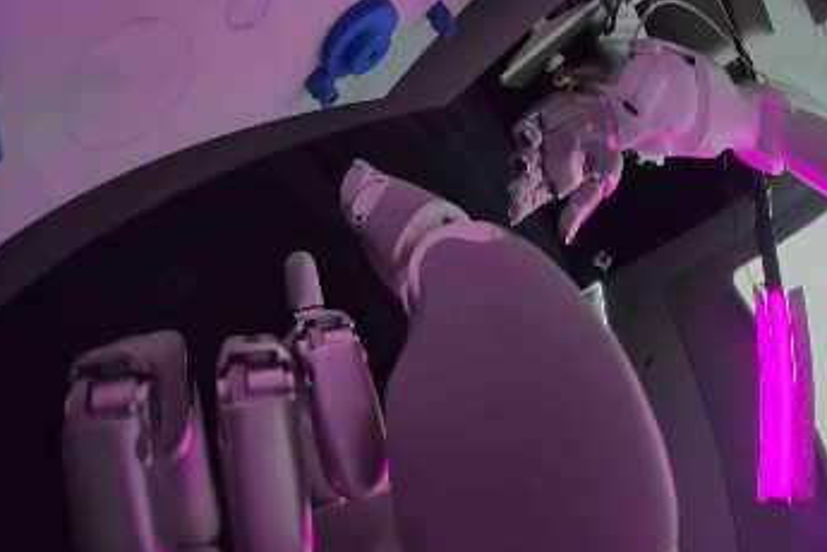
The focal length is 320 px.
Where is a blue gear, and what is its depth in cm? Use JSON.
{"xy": [355, 39], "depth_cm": 19.0}
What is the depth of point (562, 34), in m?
1.320
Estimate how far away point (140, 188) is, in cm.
16.6
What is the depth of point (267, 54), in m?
0.156
